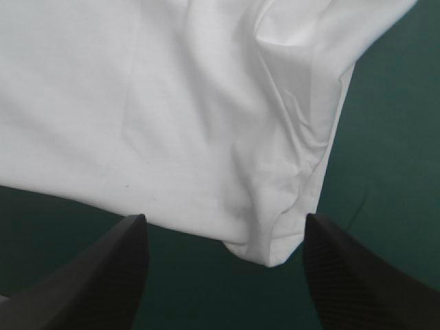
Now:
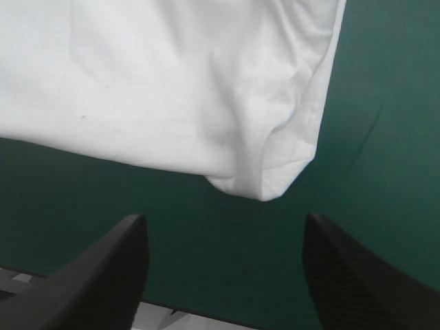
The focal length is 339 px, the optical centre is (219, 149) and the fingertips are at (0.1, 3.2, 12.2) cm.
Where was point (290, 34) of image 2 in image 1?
[296, 144]
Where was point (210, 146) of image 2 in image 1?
[228, 217]
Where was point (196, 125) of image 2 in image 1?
[218, 199]
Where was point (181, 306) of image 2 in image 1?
out of view
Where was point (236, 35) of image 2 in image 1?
[255, 135]
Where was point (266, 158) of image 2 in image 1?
[273, 232]
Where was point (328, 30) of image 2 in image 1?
[325, 143]
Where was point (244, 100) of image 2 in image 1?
[259, 188]
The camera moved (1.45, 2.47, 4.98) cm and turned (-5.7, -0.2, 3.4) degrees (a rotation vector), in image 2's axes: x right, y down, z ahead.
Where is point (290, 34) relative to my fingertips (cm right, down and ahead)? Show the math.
Match in image 1: (296, 144)
Lens distortion: small
Corrected for the turn = (296, 144) rotated by (5.7, 0.2, -3.4) degrees = (296, 105)
Parallax in y = 105 - 34 = 71 px
Pixels from centre = 105 - 149 = -44 px
Depth = (focal length · move down - pixels from centre · move ahead) / parallax = (339 · 2.47 - (-44) · 4.98) / 71 = (837.33 - (-219.12)) / 71 = 1056.45 / 71 = 14.9 cm
Right of the camera = (x - centre x) · depth / focal length = (290 - 219) · 14.9 / 339 = 3.1 cm
Down from the camera = (y - centre y) · depth / focal length = (34 - 149) · 14.9 / 339 = -5.1 cm
Offset = (right, down, depth) - fingertips = (3.1, -5.1, 14.9) - (0.1, 3.2, 12.2) = (3.0, -8.3, 2.7) cm
If I closed now, would that point be between the fingertips? no
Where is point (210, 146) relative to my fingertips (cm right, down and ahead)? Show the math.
Match in image 1: (228, 217)
Lens distortion: small
Corrected for the turn = (228, 217) rotated by (5.7, 0.2, -3.4) degrees = (232, 182)
Parallax in y = 182 - 146 = 36 px
Pixels from centre = 182 - 149 = 33 px
Depth = (focal length · move down - pixels from centre · move ahead) / parallax = (339 · 2.47 - 33 · 4.98) / 36 = (837.33 - 164.34) / 36 = 672.99 / 36 = 18.7 cm
Right of the camera = (x - centre x) · depth / focal length = (210 - 219) · 18.7 / 339 = -0.5 cm
Down from the camera = (y - centre y) · depth / focal length = (146 - 149) · 18.7 / 339 = -0.2 cm
Offset = (right, down, depth) - fingertips = (-0.5, -0.2, 18.7) - (0.1, 3.2, 12.2) = (-0.6, -3.4, 6.5) cm
If I closed now, would that point be between the fingertips? no
